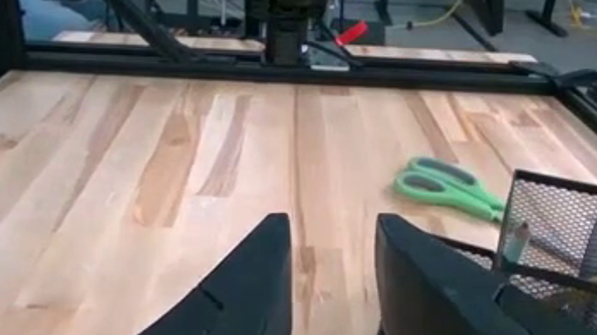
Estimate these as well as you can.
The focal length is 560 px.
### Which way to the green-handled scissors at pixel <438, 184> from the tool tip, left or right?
Right

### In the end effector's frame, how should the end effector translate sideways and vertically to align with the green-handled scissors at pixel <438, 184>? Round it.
12 cm right / 15 cm down

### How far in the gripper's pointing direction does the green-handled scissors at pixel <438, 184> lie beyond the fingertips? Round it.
36 cm

